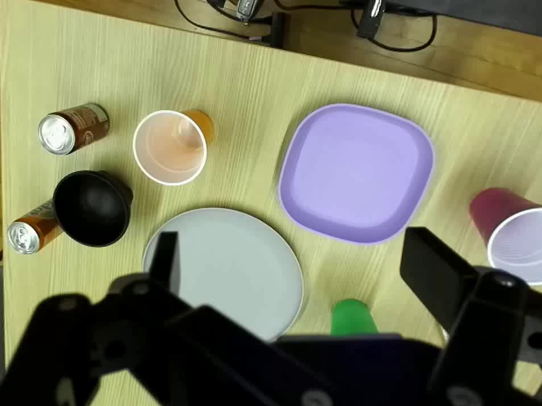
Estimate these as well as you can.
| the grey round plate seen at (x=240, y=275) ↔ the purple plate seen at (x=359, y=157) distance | 10.2 inches |
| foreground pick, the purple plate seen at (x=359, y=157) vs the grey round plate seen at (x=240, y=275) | the purple plate |
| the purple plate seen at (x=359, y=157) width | 7.3 inches |
